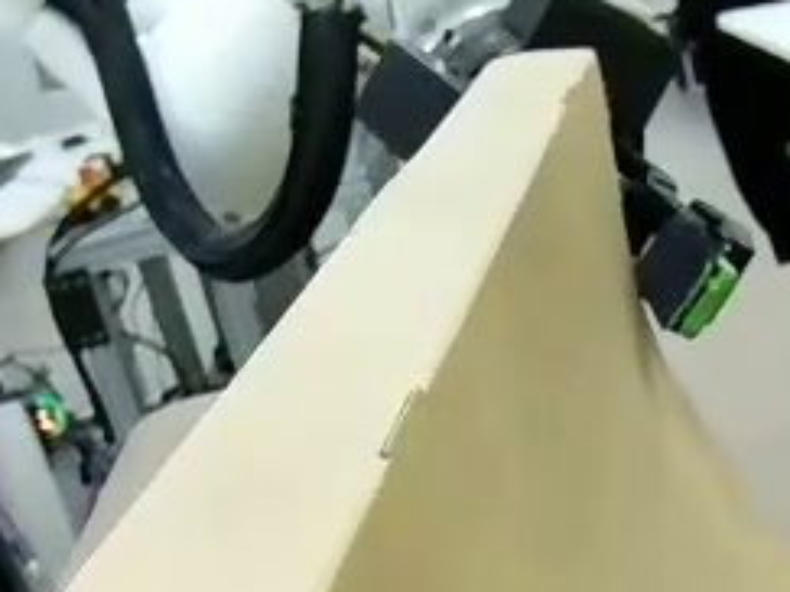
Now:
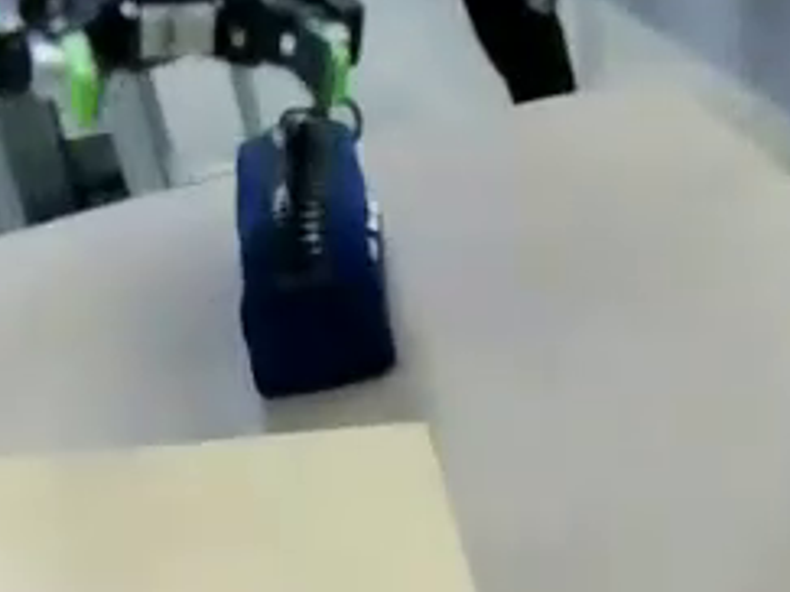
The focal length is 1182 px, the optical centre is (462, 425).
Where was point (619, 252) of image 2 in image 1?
out of view
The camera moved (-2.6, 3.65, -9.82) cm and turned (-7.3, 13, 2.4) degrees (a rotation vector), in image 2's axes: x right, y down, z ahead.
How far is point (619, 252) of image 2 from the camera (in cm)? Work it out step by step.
Match in image 1: out of view, so can't triangulate
Depth ≈ 70.8 cm
